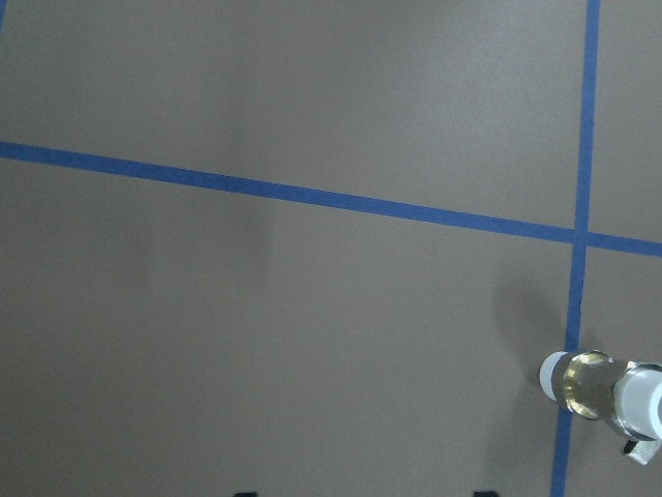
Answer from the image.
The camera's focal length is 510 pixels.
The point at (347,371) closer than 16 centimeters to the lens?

Nope

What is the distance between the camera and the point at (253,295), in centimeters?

32 centimeters

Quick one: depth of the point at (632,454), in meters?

0.29 meters

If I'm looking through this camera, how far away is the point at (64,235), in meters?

0.31 meters

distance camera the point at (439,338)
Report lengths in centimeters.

33 centimeters

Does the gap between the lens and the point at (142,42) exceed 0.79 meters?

Nope

